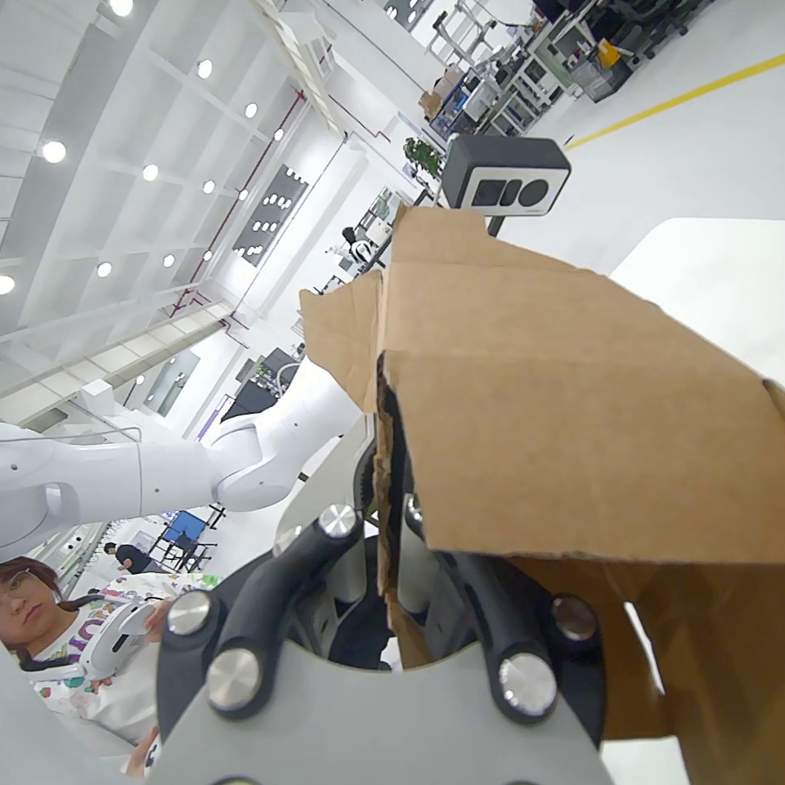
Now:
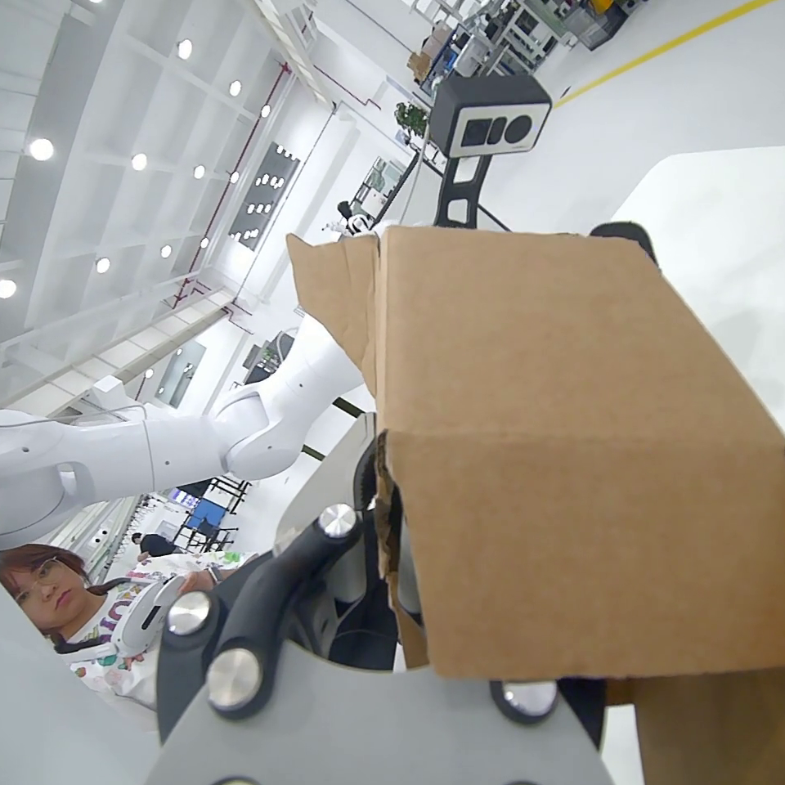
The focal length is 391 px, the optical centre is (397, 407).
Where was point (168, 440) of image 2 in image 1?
[160, 466]
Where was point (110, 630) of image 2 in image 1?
[79, 650]
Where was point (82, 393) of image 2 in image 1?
[70, 395]
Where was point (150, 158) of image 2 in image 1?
[162, 169]
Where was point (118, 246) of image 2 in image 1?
[122, 252]
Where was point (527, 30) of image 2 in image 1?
[535, 79]
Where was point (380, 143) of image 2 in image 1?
[387, 174]
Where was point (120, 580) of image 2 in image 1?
[93, 597]
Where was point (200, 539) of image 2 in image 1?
[177, 553]
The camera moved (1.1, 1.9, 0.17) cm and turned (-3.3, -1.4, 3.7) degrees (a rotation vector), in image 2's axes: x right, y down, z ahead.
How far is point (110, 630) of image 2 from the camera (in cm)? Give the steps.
Match in image 1: (79, 650)
Lens distortion: too large to triangulate
Depth by eye ≈ 77.4 cm
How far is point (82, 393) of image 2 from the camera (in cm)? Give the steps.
Match in image 1: (70, 395)
Lens distortion: too large to triangulate
Depth by eye ≈ 476.5 cm
